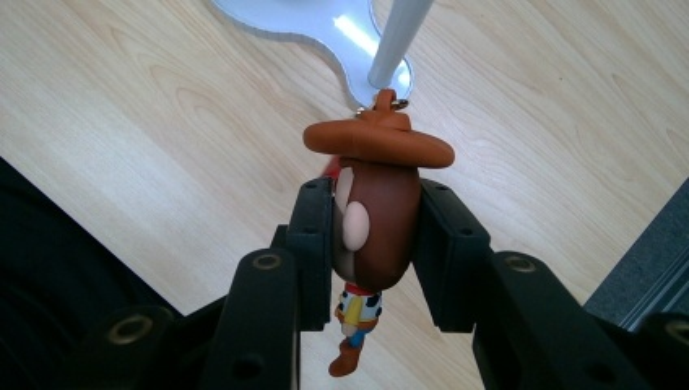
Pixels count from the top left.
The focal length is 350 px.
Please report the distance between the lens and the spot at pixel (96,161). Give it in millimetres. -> Estimated at 297 millimetres.
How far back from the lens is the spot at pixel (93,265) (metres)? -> Approximately 0.336 metres.
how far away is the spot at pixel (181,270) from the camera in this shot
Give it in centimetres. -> I'd say 30.0 centimetres.
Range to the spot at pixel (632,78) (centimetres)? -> Depth: 33.6 centimetres.
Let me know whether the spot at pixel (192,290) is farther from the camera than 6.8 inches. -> yes
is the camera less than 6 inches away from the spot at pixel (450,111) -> no
